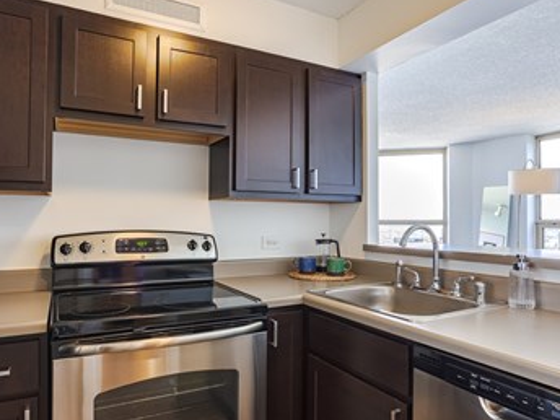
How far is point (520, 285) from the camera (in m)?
1.554
